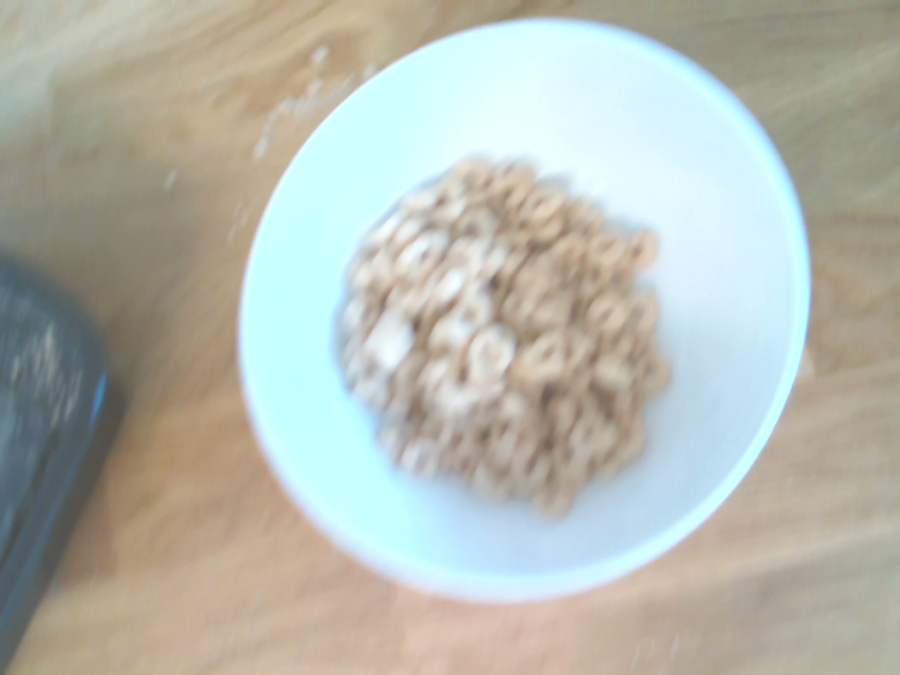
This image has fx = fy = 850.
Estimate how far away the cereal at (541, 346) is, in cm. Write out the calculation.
Physical span ≈ 10.8 cm
Opposite edges: (348, 272), (657, 392)
Span in pixels = √((657 − 348)² + (392 − 272)²) = 331 px
Distance = focal length × physical span ÷ span in pixels = 850 × 10.8 ÷ 331 = 27.7 cm
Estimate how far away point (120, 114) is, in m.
0.345
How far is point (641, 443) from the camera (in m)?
0.261
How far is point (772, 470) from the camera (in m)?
0.272
